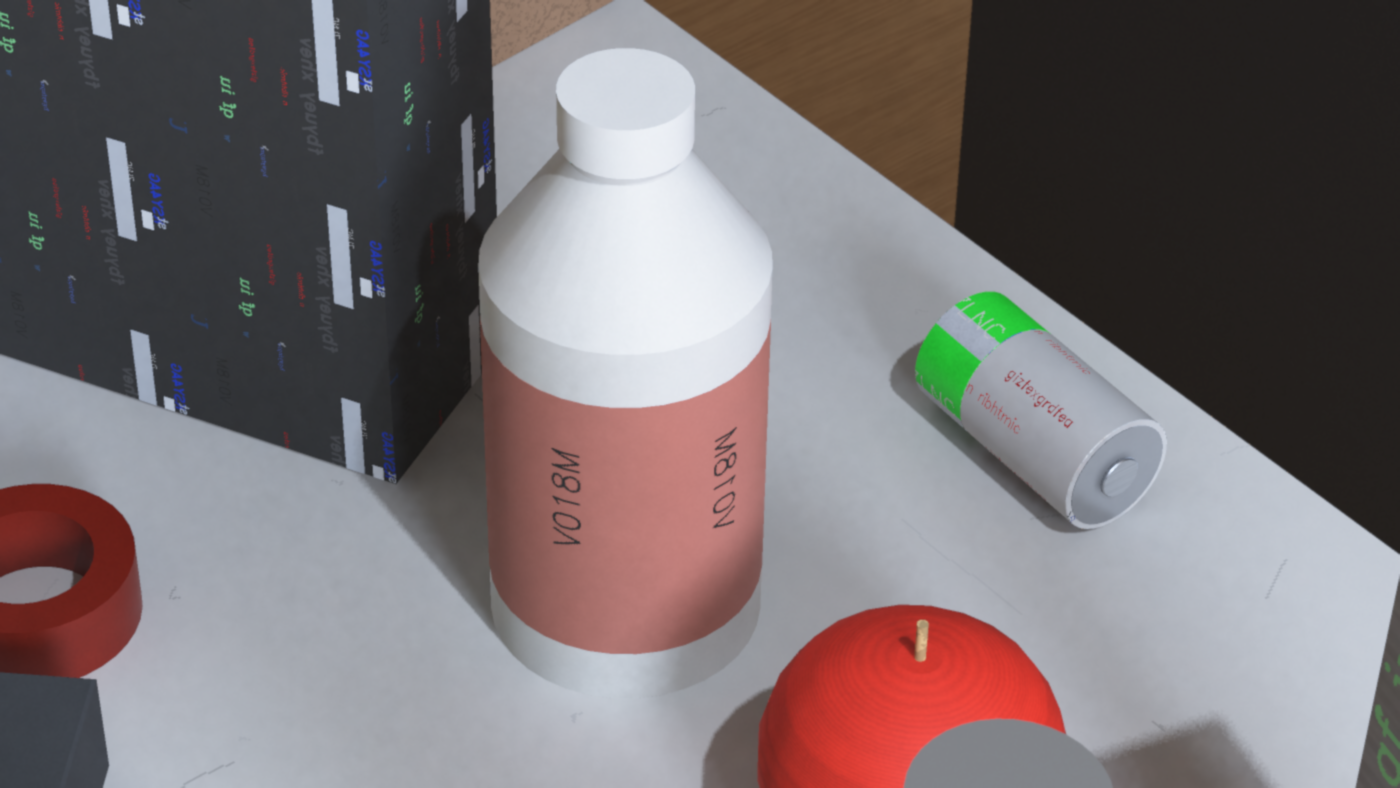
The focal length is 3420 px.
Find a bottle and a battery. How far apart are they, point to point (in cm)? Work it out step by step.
Bottle: pixel (625, 394), depth ≈ 75.0 cm
Battery: pixel (1040, 409), depth ≈ 84.9 cm
Difference across the image ≈ 10.1 cm
Depth difference = 84.9 - 75.0 = 9.9 cm
Total distance = √(difference across the image² + depth difference²) = √(10.1² + 9.9²) = 14.1 cm
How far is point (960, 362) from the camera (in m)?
0.867
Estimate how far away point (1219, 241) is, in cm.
122.4
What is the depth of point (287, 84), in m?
0.797
